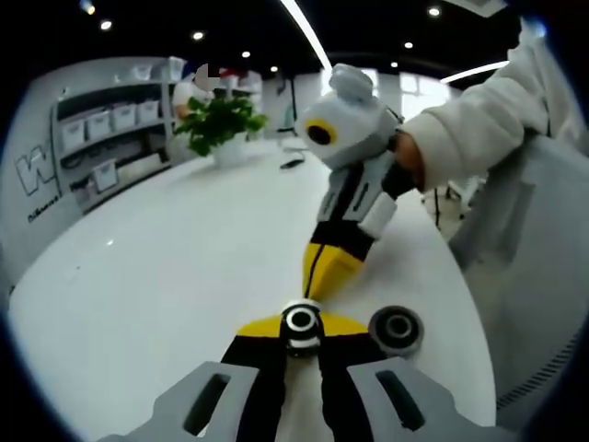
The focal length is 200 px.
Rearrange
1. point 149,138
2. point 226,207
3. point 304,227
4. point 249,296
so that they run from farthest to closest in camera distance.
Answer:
1. point 149,138
2. point 226,207
3. point 304,227
4. point 249,296

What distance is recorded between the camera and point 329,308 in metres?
0.150

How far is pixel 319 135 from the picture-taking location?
0.492 feet

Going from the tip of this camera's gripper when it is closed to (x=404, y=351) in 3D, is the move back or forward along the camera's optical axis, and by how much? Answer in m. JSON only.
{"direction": "back", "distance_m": 0.025}

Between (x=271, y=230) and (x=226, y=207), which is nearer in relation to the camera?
(x=271, y=230)

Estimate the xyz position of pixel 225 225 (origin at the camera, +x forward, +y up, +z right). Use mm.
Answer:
(289, 0, -113)

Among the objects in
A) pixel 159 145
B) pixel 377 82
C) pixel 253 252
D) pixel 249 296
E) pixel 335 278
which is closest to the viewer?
pixel 335 278

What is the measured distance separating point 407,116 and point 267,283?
216.10 inches

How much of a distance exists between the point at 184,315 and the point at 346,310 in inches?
5.65

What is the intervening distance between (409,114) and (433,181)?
5.392 m

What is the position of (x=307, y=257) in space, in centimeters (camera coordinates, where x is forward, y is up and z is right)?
(16.5, -2.7, 0.8)

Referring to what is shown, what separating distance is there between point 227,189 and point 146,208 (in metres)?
0.238

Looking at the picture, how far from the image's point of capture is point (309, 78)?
4151 mm

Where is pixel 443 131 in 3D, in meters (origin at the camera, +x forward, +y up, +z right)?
(0.142, 0.096, 0.148)

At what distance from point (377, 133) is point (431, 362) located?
176mm

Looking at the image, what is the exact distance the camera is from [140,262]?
0.684 ft

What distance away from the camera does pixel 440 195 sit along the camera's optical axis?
2195 mm

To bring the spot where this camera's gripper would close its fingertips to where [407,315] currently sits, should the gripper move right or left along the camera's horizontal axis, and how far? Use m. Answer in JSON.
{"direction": "right", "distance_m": 0.073}

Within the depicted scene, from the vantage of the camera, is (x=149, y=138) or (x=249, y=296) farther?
(x=149, y=138)

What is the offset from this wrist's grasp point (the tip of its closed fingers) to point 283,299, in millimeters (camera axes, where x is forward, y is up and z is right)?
(45, -6, -16)

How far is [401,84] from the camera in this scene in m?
3.534

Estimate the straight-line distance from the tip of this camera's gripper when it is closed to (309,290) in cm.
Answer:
3.0

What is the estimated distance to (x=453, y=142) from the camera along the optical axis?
0.460 feet

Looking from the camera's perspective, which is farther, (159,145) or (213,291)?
(159,145)

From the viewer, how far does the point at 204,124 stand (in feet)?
1.862

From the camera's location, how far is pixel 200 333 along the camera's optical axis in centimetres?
12.8

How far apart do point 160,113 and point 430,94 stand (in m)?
5.748
